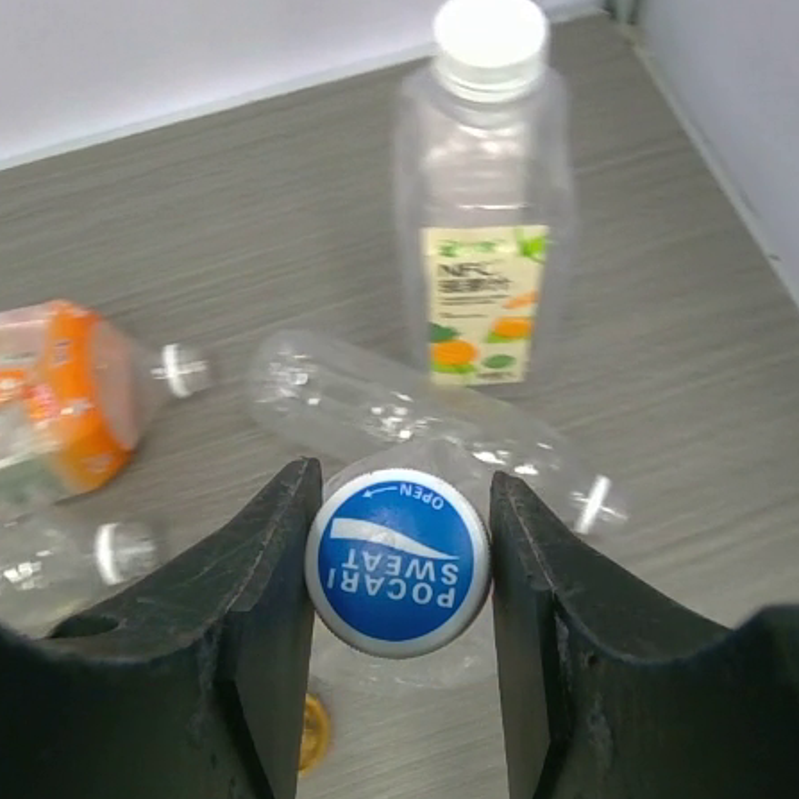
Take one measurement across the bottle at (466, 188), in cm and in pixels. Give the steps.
True size: about 7.4 cm
Endpoints: (394, 192), (572, 183)
Size in pixels = sqrt((572 - 394)^2 + (192 - 183)^2) = 178 px
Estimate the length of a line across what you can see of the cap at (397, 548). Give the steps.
True size: about 2.8 cm
Endpoints: (397, 469), (397, 658)
Size in pixels = 658 - 469 = 189 px
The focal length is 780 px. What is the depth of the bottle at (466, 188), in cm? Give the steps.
Distance from the camera = focal length * true size / size in pixels = 780 * 7.4 / 178 = 32.4 cm
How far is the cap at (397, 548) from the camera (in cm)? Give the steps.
Distance from the camera = focal length * true size / size in pixels = 780 * 2.8 / 189 = 11.6 cm
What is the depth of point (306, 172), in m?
0.546
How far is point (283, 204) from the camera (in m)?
0.535
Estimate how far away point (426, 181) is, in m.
0.307
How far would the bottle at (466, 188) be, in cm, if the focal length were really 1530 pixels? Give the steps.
Distance from the camera = focal length * true size / size in pixels = 1530 * 7.4 / 178 = 63.6 cm
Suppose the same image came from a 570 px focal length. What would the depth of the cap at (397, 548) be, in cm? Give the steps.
Distance from the camera = focal length * true size / size in pixels = 570 * 2.8 / 189 = 8.4 cm
